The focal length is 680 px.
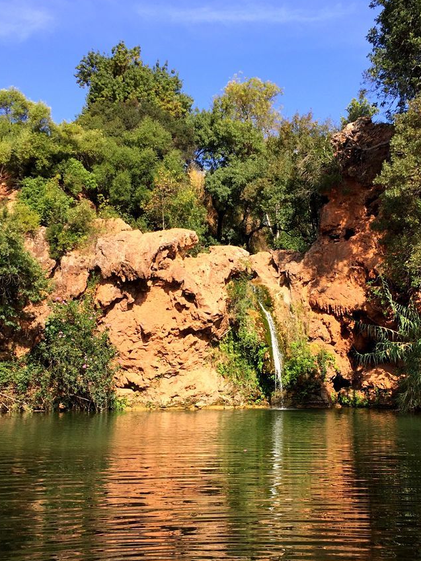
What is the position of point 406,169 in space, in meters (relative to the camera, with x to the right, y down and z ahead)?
(7.12, -4.02, 24.54)

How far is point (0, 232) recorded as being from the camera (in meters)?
26.7

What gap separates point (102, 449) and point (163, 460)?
214 centimetres

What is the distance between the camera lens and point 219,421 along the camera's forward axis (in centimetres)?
2049

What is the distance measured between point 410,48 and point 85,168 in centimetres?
1747

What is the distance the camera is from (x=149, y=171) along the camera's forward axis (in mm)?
36610

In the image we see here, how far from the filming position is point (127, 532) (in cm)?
627

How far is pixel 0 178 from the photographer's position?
3731 centimetres

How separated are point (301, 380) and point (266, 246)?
14.3m

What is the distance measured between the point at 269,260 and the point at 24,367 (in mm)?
12185

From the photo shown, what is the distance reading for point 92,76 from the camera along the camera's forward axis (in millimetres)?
48786

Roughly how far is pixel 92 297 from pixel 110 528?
2226 centimetres

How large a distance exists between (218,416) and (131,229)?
12255 millimetres

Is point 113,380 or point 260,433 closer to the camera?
point 260,433

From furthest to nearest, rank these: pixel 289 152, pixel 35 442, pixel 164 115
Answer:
pixel 164 115 → pixel 289 152 → pixel 35 442

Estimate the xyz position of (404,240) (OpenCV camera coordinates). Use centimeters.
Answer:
(734, -149, 2541)

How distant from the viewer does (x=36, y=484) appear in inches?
356

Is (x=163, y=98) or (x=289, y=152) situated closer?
(x=289, y=152)

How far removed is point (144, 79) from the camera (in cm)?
4779

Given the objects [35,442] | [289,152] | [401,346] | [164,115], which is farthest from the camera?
[164,115]

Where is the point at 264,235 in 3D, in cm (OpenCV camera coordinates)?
(334, -275, 4163)

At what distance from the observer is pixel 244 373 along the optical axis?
2897cm

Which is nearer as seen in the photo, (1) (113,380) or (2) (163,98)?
(1) (113,380)
